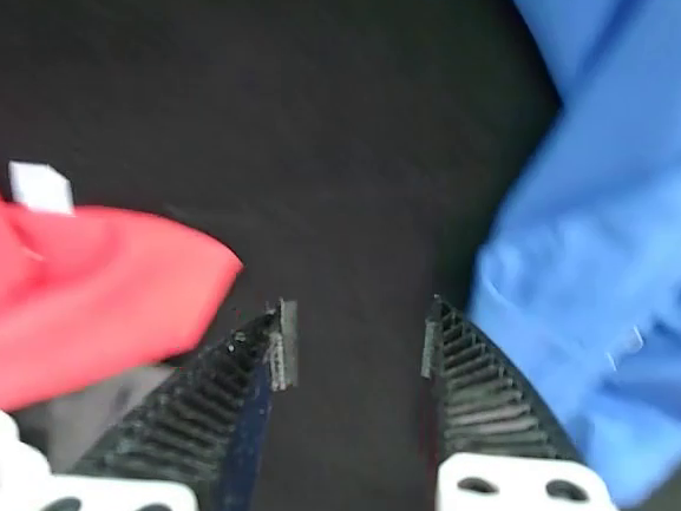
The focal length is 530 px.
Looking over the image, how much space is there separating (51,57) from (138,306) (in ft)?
0.306

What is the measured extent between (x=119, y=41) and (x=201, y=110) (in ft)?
0.113

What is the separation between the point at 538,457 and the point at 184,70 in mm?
169

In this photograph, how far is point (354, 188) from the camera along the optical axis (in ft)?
0.687

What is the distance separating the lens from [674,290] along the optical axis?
223mm

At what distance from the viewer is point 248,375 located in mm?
104

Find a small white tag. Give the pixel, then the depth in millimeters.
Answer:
(39, 185), 203 millimeters

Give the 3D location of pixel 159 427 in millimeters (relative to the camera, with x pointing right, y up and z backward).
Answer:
(-29, -28, -88)

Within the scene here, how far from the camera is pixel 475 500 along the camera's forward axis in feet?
0.242

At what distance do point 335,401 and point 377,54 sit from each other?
15.3cm

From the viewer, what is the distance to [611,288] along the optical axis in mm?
208

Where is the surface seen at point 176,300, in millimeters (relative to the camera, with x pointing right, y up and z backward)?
(-64, -18, -211)

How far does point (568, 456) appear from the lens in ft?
0.270

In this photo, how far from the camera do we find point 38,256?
0.671 feet

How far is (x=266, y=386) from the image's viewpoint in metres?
0.115
